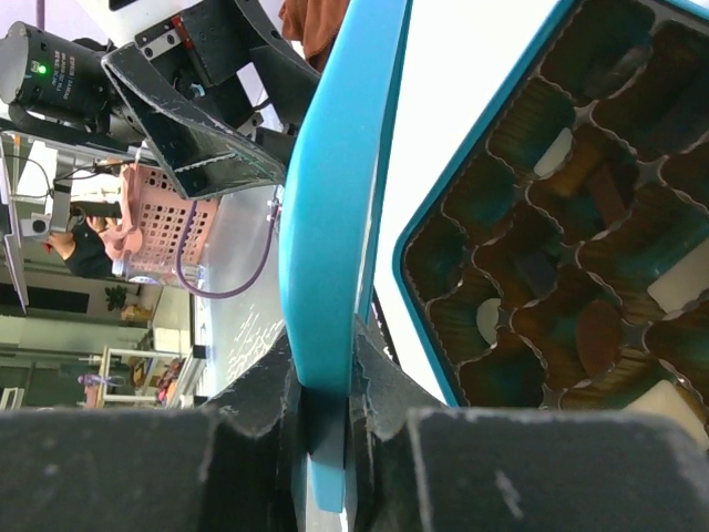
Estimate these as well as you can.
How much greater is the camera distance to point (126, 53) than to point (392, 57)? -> 18.6 cm.
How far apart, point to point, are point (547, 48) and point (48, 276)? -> 552.5 cm.
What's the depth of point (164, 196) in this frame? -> 94.3 cm.
